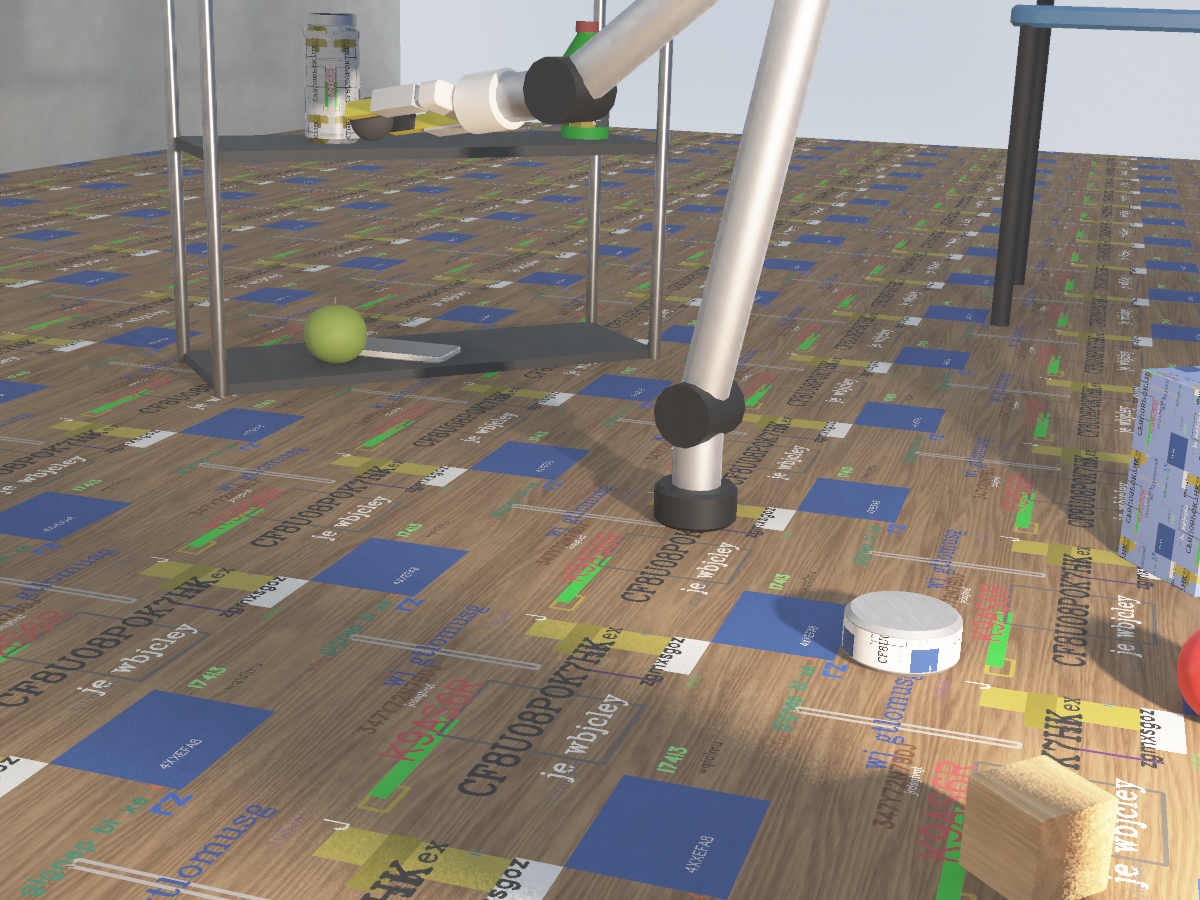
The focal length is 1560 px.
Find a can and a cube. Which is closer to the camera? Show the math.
Can: at (902, 633), depth: about 109.7 cm
Cube: at (1038, 831), depth: about 80.8 cm
Comparison: 80.8 < 109.7
Closer to the camera: cube
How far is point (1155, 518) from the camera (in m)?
1.313
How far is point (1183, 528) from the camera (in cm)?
128.0
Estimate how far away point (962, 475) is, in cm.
158.4
